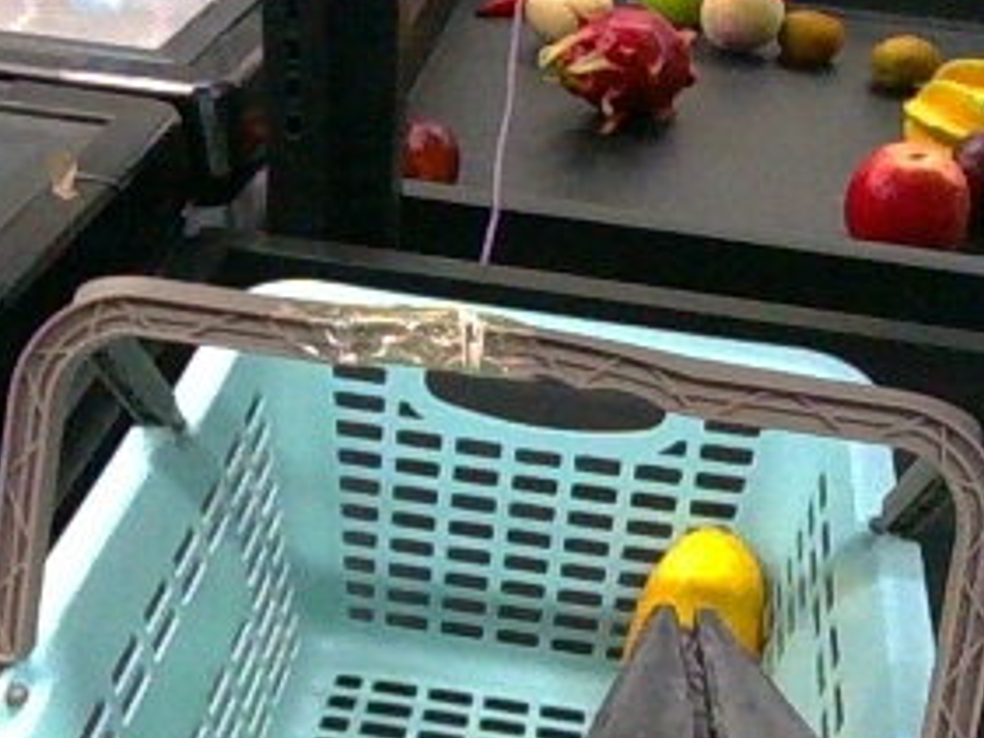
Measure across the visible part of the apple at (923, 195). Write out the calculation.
Actual span ~ 9.6 cm
Opposite edges: (850, 186), (971, 202)
Span in the image = sqrt((971 - 850)**2 + (202 - 186)**2) = 122 px
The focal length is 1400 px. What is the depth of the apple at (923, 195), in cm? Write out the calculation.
Depth = focal length * actual span / span in the image = 1400 * 9.6 / 122 = 110.2 cm
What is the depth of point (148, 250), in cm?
86.9
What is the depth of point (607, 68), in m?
1.250
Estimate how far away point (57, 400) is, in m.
0.409
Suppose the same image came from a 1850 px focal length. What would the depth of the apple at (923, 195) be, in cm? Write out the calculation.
Depth = focal length * actual span / span in the image = 1850 * 9.6 / 122 = 145.6 cm
